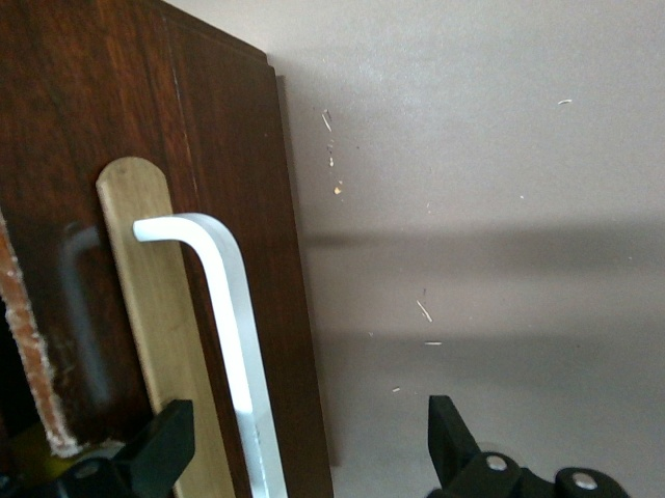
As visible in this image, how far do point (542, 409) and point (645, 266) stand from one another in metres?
0.111

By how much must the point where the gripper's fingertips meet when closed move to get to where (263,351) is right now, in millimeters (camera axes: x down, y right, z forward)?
(-9, -29, 55)

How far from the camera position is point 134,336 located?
0.132 meters

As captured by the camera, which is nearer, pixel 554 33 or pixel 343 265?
pixel 554 33

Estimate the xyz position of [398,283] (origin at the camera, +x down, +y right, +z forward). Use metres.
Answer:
(0.021, 0.043, 0.276)

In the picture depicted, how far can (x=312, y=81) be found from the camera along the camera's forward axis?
0.260 m

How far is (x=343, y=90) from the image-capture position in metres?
0.256

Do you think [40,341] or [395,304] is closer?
[40,341]

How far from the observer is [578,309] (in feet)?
0.800

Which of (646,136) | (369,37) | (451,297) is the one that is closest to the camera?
(646,136)

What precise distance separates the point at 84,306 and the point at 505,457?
0.411 feet

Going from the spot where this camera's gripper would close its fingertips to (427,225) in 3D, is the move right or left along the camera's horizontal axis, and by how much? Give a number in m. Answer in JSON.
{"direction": "right", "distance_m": 0.070}

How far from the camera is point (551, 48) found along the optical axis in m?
0.216

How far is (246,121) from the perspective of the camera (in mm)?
219

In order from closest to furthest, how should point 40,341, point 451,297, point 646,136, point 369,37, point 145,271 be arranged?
1. point 40,341
2. point 145,271
3. point 646,136
4. point 369,37
5. point 451,297

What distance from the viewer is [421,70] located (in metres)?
0.239

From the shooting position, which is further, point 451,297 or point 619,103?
point 451,297

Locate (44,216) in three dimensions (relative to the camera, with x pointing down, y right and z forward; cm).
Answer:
(-1.0, -8.0, 10.9)

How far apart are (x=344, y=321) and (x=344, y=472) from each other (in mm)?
135

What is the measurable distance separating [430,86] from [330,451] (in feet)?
0.932

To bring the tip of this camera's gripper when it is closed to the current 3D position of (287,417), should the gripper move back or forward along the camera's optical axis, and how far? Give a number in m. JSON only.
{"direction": "forward", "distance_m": 0.079}

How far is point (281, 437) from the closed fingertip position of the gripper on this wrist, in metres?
0.083

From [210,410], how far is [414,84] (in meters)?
0.208

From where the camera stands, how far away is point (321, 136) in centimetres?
26.7

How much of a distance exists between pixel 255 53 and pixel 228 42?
3.6cm

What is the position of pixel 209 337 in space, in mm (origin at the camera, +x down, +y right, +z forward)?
(34, -52, 164)

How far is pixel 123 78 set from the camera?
5.43 inches
